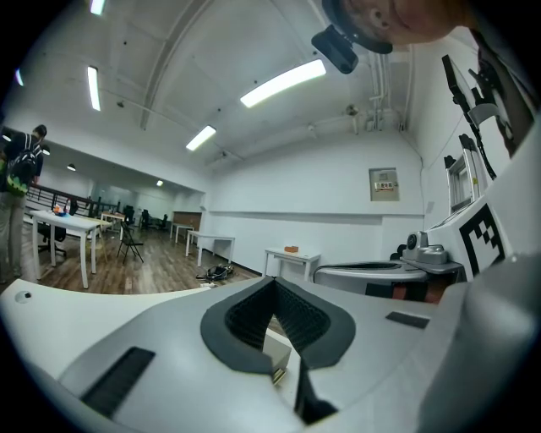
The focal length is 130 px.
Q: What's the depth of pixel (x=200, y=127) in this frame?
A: 261.7 centimeters
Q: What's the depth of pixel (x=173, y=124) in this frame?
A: 242.1 centimeters
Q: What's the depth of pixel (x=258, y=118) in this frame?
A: 226.6 centimeters
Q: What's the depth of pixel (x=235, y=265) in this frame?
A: 305.8 centimeters
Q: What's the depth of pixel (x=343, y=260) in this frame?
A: 184.3 centimeters
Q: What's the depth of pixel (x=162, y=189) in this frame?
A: 499.0 centimeters
